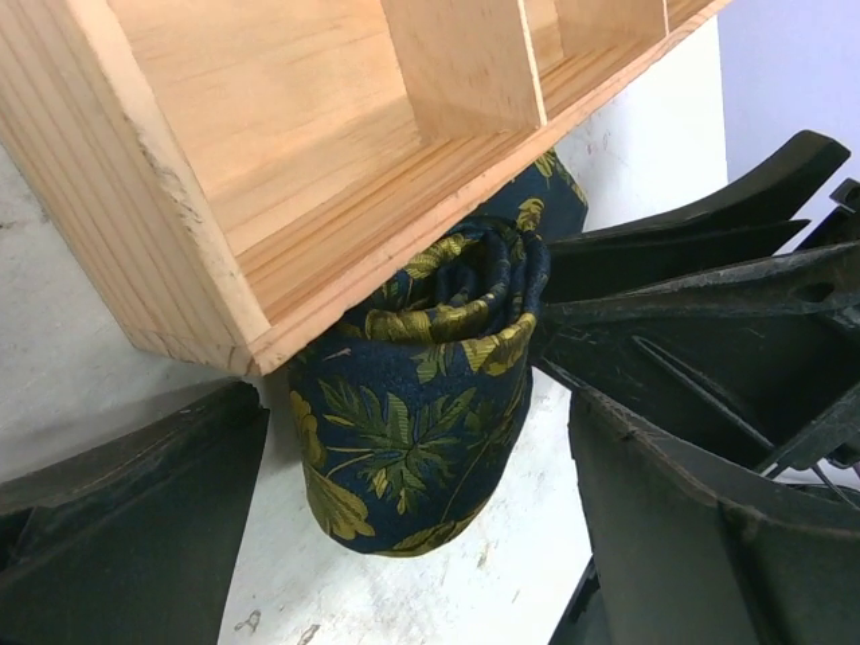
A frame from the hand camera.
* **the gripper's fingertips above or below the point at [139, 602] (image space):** above
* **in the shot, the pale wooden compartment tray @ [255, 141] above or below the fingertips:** above
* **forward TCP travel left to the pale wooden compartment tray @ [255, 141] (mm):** 46
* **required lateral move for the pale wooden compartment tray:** left
